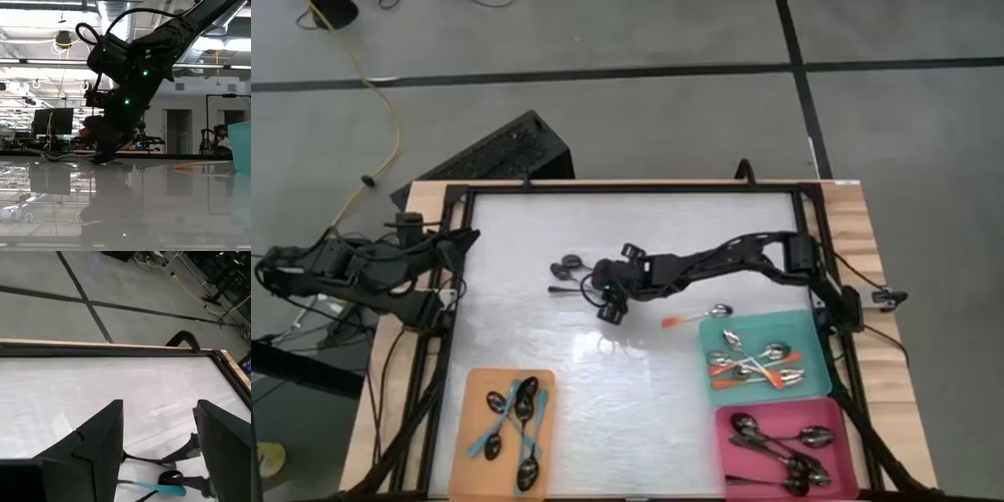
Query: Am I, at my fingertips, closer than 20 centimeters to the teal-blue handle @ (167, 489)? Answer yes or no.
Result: No.
